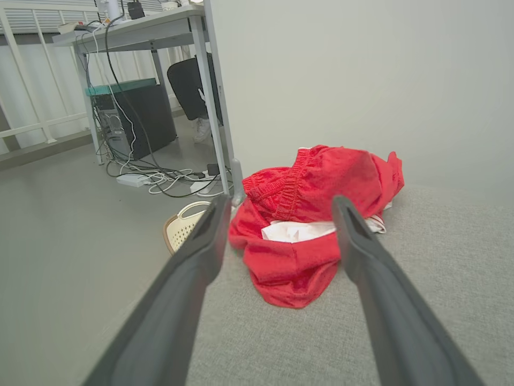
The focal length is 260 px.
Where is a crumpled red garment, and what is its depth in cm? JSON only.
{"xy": [317, 177], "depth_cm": 27.7}
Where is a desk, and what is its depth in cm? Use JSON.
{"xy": [129, 29], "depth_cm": 106.7}
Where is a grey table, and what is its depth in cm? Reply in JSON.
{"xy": [482, 279], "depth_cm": 24.9}
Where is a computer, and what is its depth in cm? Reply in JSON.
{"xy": [140, 116], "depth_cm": 175.0}
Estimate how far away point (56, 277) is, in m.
0.890
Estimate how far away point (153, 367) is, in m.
0.052
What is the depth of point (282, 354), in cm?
21.2
